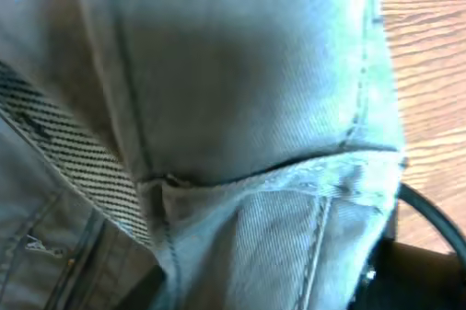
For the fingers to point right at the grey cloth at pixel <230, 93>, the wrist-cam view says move up.
